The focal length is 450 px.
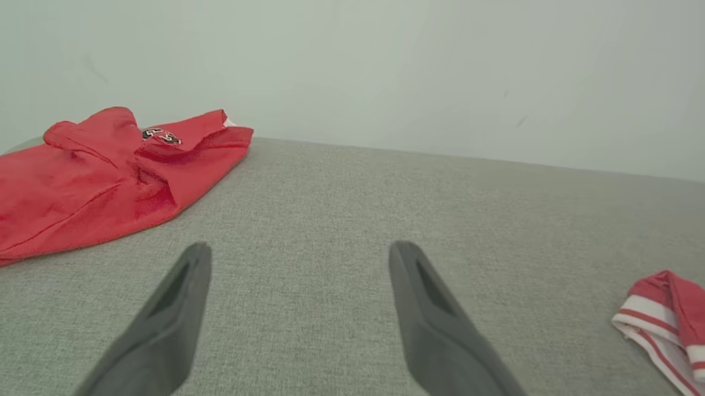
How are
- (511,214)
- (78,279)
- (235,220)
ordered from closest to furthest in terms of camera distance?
(78,279) < (235,220) < (511,214)

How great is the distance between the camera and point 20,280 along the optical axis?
0.754 feet

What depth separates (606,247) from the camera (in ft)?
1.093

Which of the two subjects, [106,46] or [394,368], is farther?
[106,46]

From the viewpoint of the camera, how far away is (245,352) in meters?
0.211

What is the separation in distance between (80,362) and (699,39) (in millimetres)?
739

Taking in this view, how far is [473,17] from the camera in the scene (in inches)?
22.38

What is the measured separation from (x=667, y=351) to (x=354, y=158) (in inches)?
10.48

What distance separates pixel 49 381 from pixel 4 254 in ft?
0.311

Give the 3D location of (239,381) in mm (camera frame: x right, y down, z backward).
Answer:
(-52, 85, -199)

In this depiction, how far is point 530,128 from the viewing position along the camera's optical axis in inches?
25.19

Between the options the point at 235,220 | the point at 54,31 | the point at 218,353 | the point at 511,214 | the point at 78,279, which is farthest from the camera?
the point at 54,31

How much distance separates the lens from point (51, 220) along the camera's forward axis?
256 millimetres

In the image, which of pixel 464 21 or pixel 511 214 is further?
pixel 464 21

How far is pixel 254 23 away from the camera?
551 millimetres

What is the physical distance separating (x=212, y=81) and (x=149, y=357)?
0.559 meters

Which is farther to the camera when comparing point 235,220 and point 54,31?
point 54,31

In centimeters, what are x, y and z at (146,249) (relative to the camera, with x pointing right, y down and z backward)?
(-12.8, 3.2, -26.4)

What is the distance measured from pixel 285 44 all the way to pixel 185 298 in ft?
1.735

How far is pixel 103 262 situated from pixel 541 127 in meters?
0.573

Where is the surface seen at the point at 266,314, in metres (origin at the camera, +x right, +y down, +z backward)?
(-0.046, 0.062, -0.232)

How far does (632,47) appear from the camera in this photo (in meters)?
0.599

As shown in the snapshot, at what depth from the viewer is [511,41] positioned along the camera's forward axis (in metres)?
0.585
